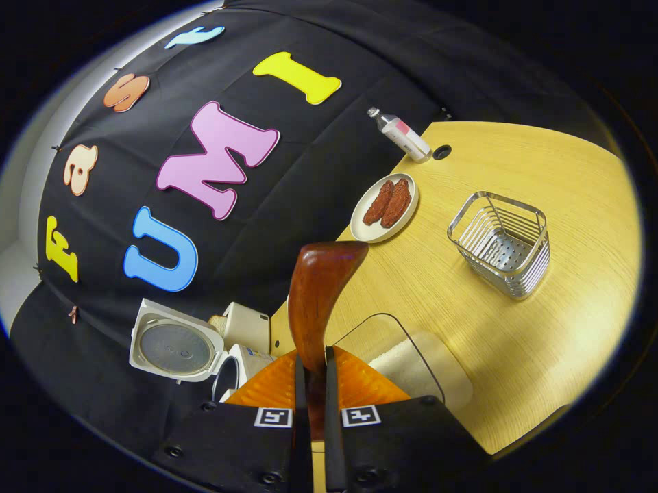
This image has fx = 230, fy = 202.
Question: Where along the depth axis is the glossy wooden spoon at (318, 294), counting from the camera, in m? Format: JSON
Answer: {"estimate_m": 0.093}

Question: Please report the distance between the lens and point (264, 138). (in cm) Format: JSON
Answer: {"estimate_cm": 56.6}

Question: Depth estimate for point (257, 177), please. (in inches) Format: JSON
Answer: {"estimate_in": 24.3}

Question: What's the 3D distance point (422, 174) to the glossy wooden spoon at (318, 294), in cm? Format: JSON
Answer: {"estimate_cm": 48.1}

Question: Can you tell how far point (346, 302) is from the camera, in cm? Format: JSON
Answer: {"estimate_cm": 46.3}

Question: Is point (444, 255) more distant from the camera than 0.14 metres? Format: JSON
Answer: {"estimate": true}

